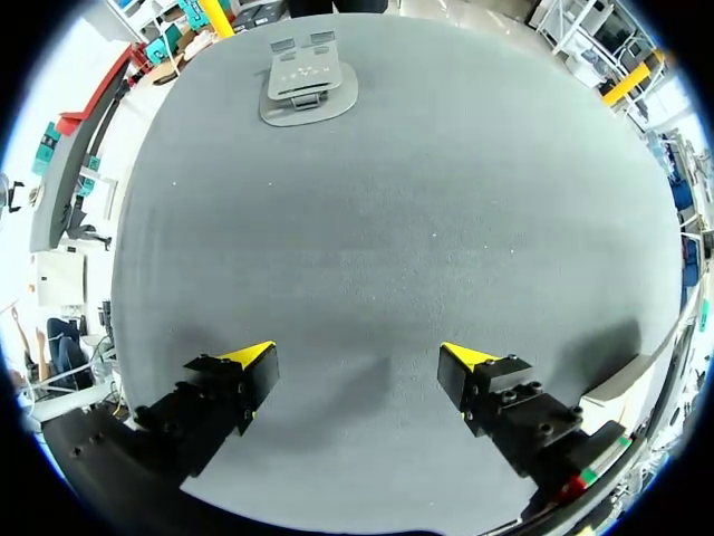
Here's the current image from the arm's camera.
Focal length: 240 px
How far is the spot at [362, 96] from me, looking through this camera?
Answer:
0.155 metres, roughly.
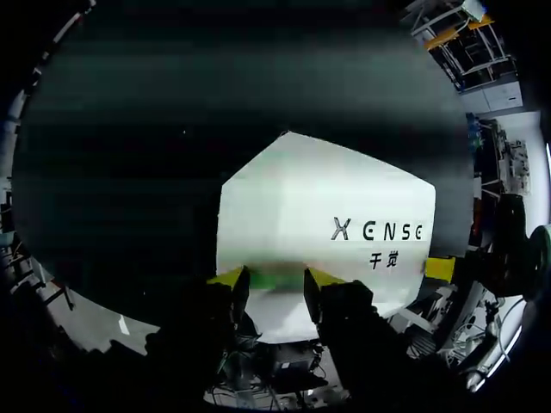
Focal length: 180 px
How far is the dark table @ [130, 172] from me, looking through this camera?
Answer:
0.116 metres, roughly.
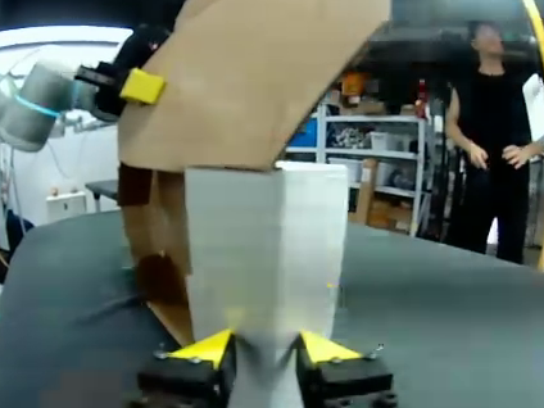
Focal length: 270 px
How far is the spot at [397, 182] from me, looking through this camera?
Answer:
2.512 metres, roughly.
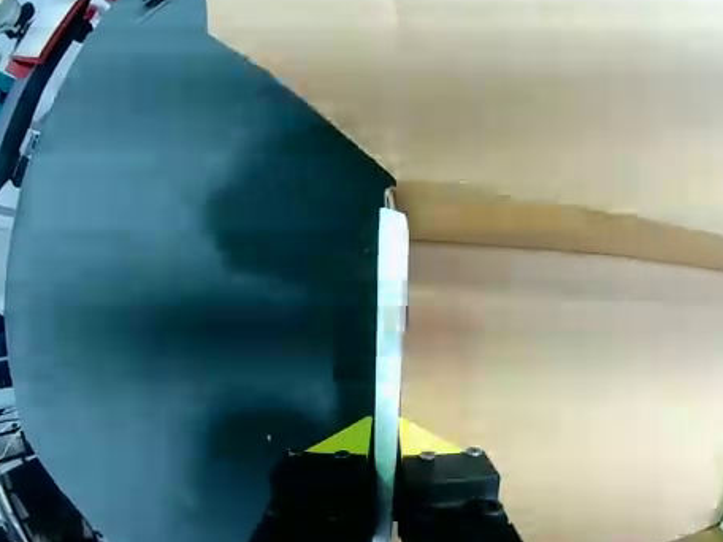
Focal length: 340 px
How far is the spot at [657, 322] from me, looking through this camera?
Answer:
0.100 metres, roughly.
